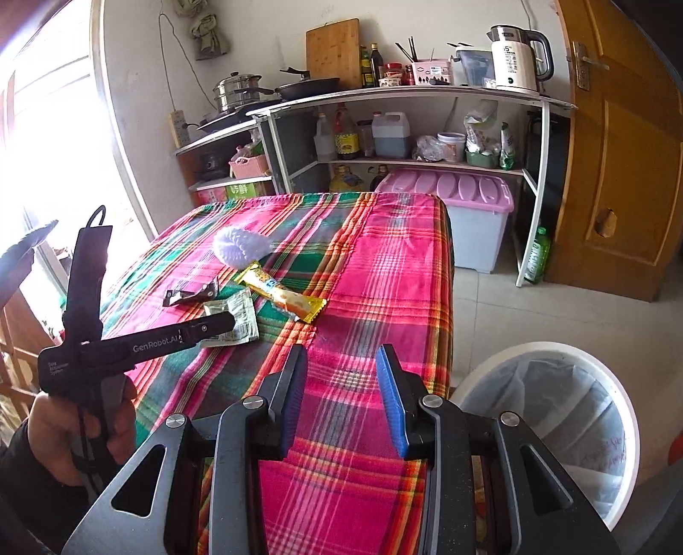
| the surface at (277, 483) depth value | 129 mm |
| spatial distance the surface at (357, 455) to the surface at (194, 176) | 1634 mm |
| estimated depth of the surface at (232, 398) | 182 mm |
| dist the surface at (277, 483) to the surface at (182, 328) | 119 mm |
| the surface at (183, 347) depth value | 147 mm |
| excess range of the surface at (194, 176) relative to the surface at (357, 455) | 1150 mm |
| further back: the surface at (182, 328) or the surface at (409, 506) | the surface at (182, 328) |
